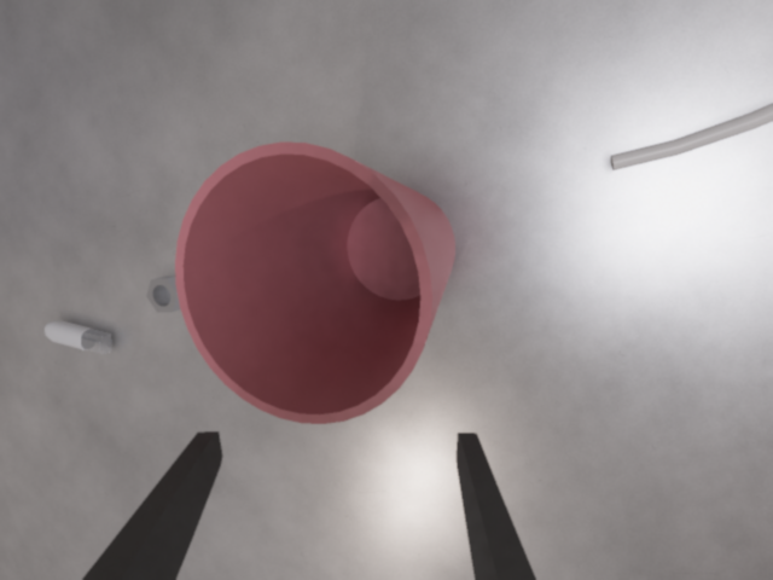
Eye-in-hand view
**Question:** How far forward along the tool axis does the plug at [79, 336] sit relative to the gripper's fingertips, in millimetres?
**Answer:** I'd say 179 mm.

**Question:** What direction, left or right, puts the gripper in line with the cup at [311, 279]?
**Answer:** That's left.

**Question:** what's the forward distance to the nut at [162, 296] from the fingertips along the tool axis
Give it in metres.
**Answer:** 0.172 m or so.

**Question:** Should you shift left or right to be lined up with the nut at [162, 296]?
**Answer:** From what I can see, left.

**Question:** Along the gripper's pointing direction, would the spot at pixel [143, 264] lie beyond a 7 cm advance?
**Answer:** yep

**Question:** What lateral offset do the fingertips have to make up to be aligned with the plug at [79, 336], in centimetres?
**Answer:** Estimate: 18.1 cm to the left.

